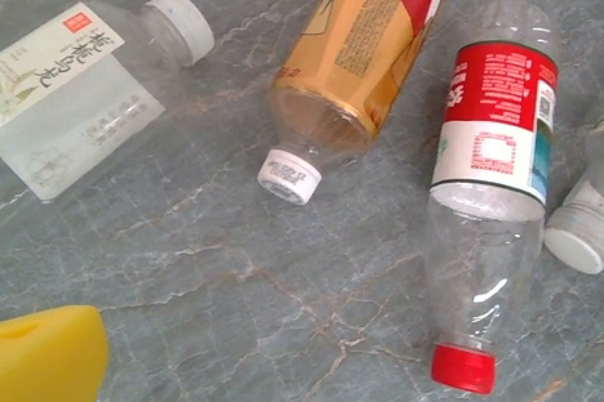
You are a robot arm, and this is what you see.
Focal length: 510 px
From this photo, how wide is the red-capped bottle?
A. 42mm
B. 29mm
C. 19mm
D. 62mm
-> D. 62mm
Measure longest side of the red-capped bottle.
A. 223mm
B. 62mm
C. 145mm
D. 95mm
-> A. 223mm
